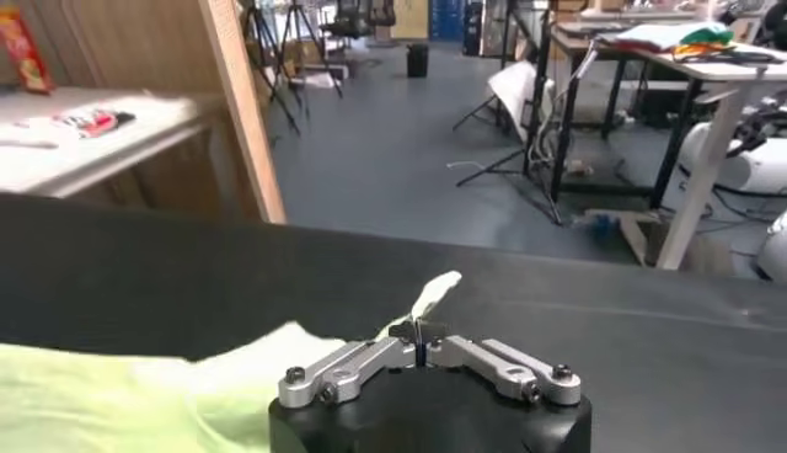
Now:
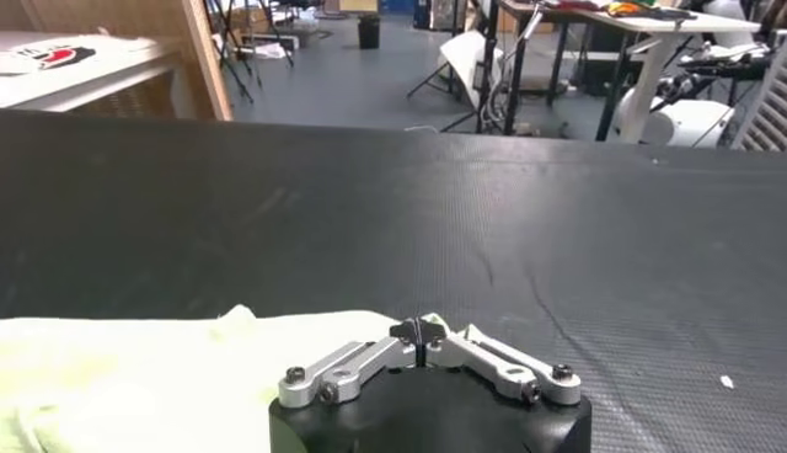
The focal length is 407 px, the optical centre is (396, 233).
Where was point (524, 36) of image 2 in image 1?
[577, 75]
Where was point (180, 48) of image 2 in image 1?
[219, 105]
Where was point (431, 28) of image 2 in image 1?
[480, 55]
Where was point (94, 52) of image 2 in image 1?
[134, 117]
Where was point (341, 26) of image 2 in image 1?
[390, 54]
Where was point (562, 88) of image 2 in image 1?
[619, 119]
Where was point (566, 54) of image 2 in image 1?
[623, 84]
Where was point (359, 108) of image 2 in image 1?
[404, 141]
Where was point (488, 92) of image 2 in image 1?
[537, 130]
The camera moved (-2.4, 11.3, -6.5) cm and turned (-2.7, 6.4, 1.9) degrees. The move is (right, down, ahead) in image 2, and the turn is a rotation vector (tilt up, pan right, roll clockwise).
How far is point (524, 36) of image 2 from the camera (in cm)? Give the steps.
In image 1: (577, 75)
Lens distortion: small
Without the rotation = (577, 75) rotated by (2.7, -6.4, -1.9) degrees = (522, 55)
Shift in y = 55 − 36 = 19 px
Pixels from centre = 55 − 233 = -178 px
Depth = (focal length × move down − pixels from centre × move ahead) ÷ shift = (407 × 11.3 − (-178) × (-6.5)) ÷ 19 = (4599.1 − 1157) ÷ 19 = 3442.1 ÷ 19 = 181.2 cm
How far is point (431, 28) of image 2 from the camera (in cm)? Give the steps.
In image 1: (480, 55)
Lens distortion: small
Without the rotation = (480, 55) rotated by (2.7, -6.4, -1.9) degrees = (429, 33)
Shift in y = 33 − 28 = 5 px, too small to triangulate
Estimated depth ≈ 568.6 cm
